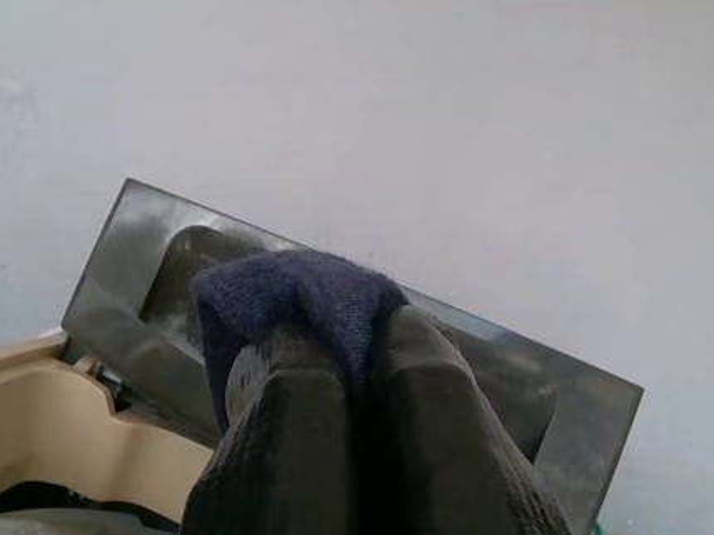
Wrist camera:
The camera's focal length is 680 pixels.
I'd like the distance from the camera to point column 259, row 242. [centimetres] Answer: 49
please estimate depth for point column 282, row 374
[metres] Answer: 0.07
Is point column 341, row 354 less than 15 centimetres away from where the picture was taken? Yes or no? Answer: yes
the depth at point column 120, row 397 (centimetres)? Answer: 50
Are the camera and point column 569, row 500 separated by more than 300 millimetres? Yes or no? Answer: yes
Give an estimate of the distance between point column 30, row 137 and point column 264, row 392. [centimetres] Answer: 71
